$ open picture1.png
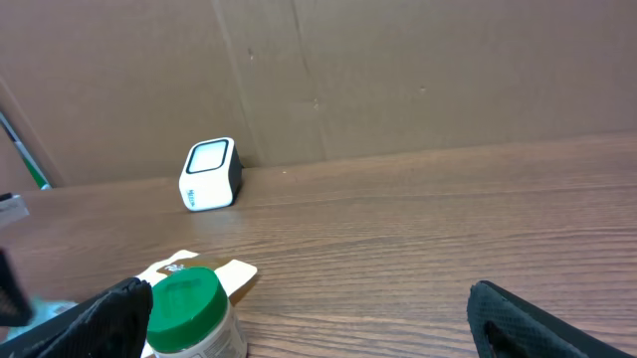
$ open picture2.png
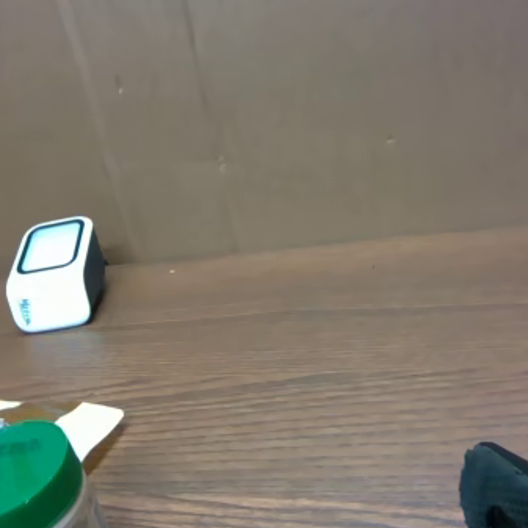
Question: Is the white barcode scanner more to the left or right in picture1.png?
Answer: left

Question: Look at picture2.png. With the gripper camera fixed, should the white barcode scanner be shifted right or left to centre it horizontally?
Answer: right

